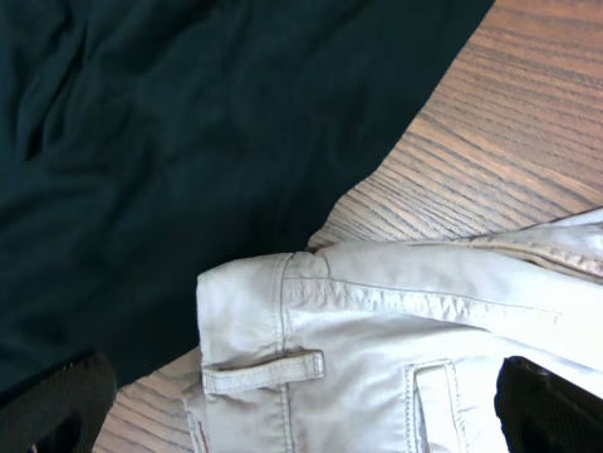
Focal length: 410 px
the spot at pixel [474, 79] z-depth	9 in
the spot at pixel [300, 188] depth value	8 in
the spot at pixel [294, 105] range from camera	8 in
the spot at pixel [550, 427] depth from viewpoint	3 in
